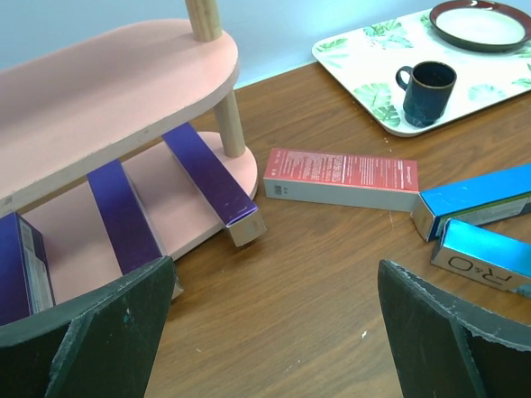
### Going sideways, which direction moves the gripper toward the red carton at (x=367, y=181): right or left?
right

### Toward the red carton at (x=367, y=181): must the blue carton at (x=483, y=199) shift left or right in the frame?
left

